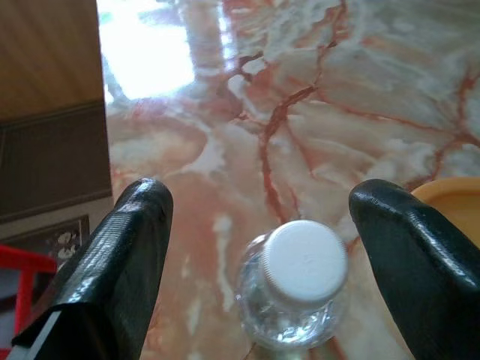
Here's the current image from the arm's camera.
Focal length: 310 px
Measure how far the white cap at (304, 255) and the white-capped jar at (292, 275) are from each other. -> The distance is about 0.008 meters.
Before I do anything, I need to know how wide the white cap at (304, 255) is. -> Roughly 0.027 meters.
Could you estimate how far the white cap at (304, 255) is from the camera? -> Estimated at 0.100 meters.
